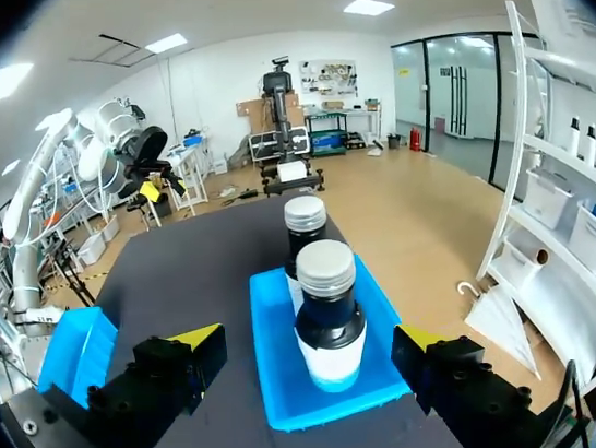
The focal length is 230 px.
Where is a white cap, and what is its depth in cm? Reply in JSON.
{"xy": [325, 266], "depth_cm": 14.6}
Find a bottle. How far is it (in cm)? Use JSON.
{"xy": [330, 322], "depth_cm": 16.8}
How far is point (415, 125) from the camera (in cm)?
367.0
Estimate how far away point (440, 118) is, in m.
3.02
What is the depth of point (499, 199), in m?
2.18
